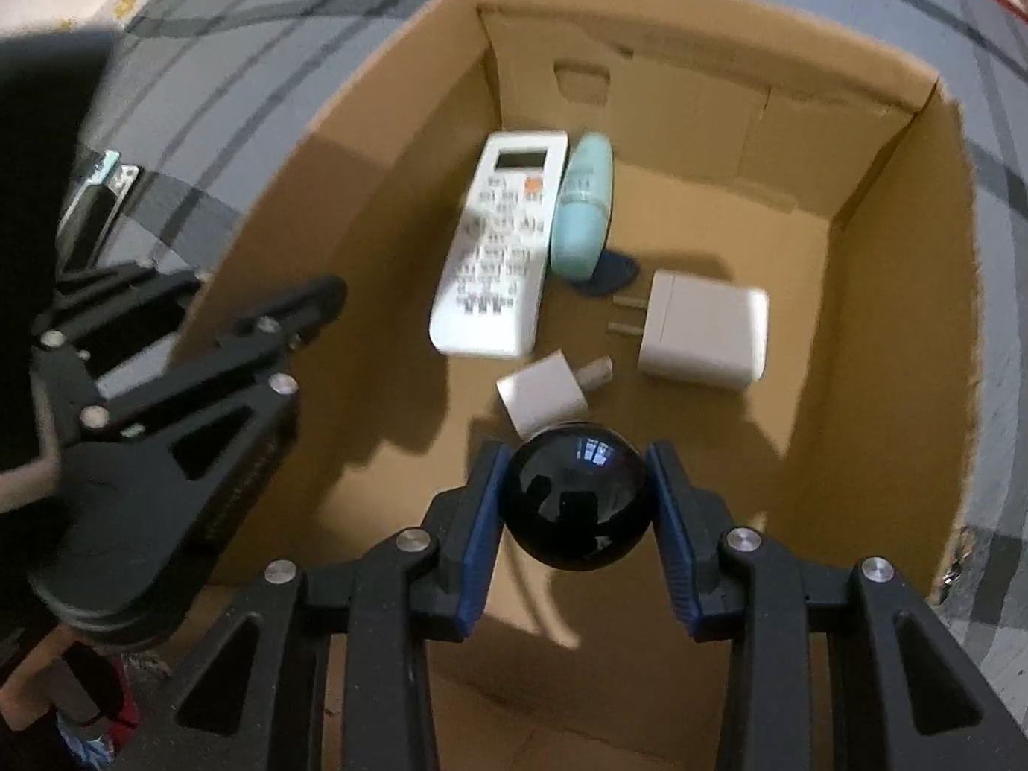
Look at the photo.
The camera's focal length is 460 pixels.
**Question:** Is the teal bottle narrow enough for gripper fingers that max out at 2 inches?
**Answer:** yes

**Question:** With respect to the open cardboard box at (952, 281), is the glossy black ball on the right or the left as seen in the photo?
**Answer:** left

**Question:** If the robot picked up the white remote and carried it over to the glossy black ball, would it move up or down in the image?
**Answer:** down

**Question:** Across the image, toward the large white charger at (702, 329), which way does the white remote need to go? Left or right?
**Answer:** right

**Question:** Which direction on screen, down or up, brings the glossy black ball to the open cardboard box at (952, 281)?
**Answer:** up

